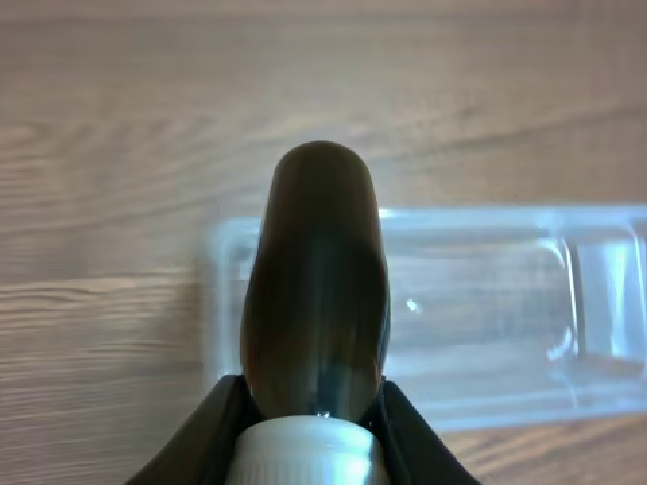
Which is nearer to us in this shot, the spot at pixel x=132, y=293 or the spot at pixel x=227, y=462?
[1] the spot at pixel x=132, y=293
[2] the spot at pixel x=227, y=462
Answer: 2
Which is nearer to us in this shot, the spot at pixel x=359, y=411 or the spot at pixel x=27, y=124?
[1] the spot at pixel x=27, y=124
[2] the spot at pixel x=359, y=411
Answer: 2
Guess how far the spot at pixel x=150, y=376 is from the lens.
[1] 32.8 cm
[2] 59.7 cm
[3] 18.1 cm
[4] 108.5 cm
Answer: 1
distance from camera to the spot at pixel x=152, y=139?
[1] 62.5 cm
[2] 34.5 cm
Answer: 2
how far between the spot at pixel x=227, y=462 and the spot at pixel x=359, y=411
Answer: 2.6 cm
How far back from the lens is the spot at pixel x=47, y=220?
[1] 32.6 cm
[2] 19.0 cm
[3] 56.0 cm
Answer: 1
